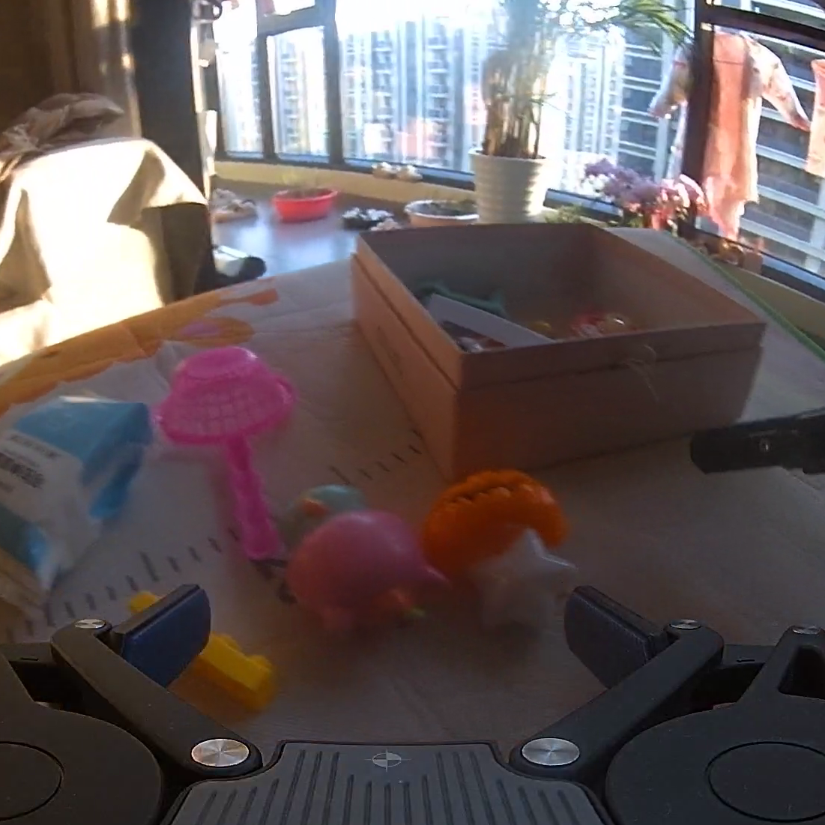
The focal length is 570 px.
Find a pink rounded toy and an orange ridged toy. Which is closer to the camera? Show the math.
Pink rounded toy: pixel (360, 569), depth: about 18.2 cm
Orange ridged toy: pixel (476, 519), depth: about 20.3 cm
Compare the depths: 18.2 < 20.3
Closer: pink rounded toy
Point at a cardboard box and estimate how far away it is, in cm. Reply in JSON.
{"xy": [530, 408], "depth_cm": 24.3}
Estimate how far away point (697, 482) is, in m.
0.258
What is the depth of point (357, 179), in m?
2.715
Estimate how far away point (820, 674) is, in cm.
6.8
